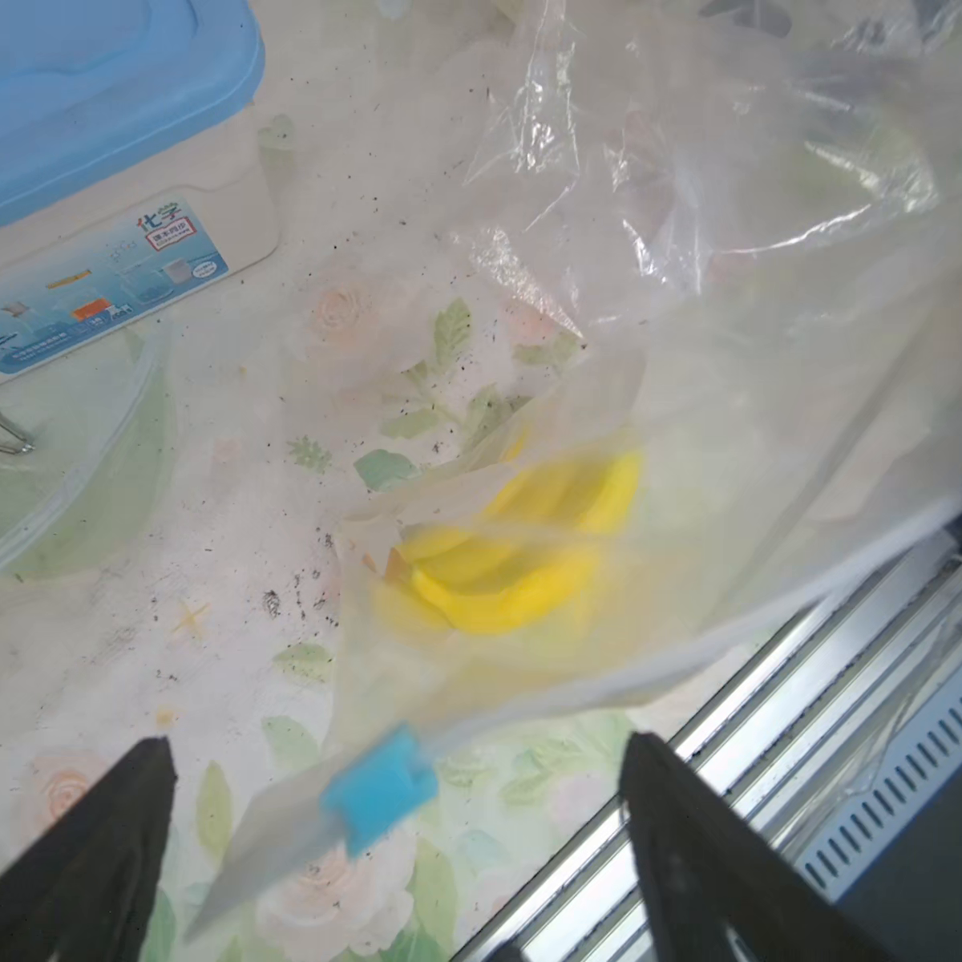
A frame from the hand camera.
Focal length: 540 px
For the fingers to point straight at the blue label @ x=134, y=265, how much horizontal and vertical travel is needed?
A) left 18.0 centimeters, up 3.6 centimeters
B) right 18.0 centimeters, down 3.6 centimeters
C) right 18.0 centimeters, up 3.6 centimeters
D) left 18.0 centimeters, down 3.6 centimeters
A)
How far to go forward till I'm level with the blue label?
A) 69.3 centimeters
B) 31.7 centimeters
B)
